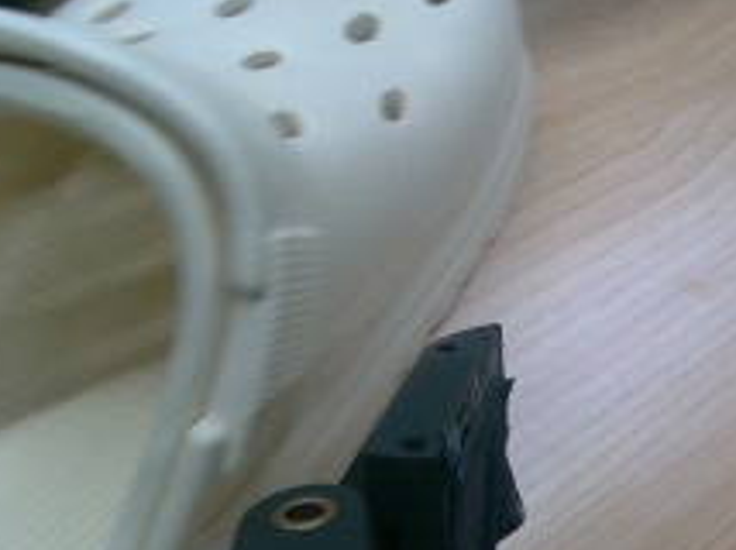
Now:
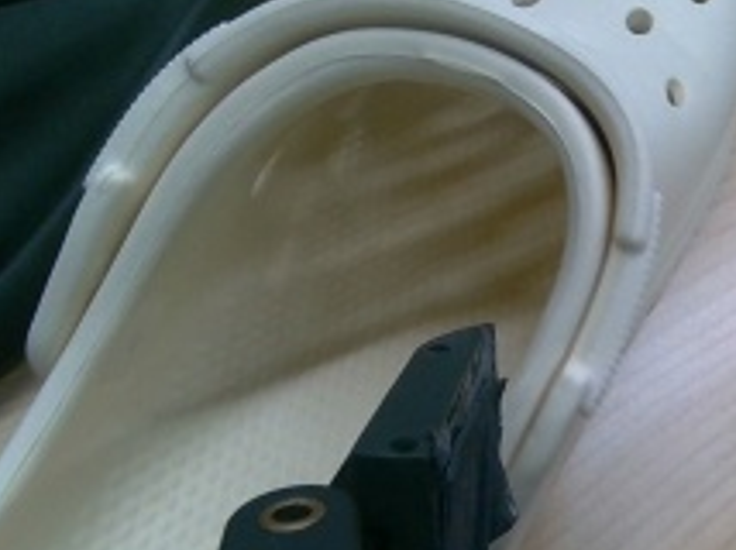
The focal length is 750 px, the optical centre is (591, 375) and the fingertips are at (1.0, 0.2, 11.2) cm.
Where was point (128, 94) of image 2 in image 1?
out of view
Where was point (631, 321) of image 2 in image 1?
[270, 369]
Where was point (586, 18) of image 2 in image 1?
[294, 28]
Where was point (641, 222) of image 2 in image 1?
[250, 268]
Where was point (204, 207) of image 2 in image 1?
out of view
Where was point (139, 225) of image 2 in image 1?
out of view
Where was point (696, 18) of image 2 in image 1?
[432, 23]
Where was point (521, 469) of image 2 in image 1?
[157, 540]
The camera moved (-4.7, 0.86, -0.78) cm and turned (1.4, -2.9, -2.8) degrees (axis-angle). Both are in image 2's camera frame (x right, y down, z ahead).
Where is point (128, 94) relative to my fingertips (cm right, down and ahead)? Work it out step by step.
Same point in image 1: out of view, so can't triangulate
Estimated depth ≈ 18.6 cm
Right of the camera = (x - centre x) * depth / focal length = (128 - 591) * 18.6 / 750 = -11.5 cm
Down from the camera = (y - centre y) * depth / focal length = (94 - 375) * 18.6 / 750 = -7.0 cm
Offset = (right, down, depth) - fingertips = (-11.5, -7.0, 18.6) - (1.0, 0.2, 11.2) = (-12.5, -7.2, 7.4) cm
Between the fingers? no
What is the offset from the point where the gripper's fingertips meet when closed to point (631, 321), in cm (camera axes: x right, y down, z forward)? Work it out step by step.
Same point in image 1: (270, 369)
Lens distortion: small
With the camera's turn undone = (270, 369) rotated by (-1.4, 2.9, 2.8) degrees = (314, 373)
Parallax in x = 314 - 631 = -317 px
Pixels from centre = 314 - 591 = -277 px
Depth = (focal length * move right - pixels from centre * move ahead) / parallax = (750 * (-4.7) - (-277) * (-0.78)) / (-317) = (-3525 - 216.06) / (-317) = -3741.06 / (-317) = 11.8 cm
Right of the camera = (x - centre x) * depth / focal length = (631 - 591) * 11.8 / 750 = 0.6 cm
Down from the camera = (y - centre y) * depth / focal length = (321 - 375) * 11.8 / 750 = -0.8 cm
Offset = (right, down, depth) - fingertips = (0.6, -0.8, 11.8) - (1.0, 0.2, 11.2) = (-0.4, -1.0, 0.6) cm
Between the fingers? maybe
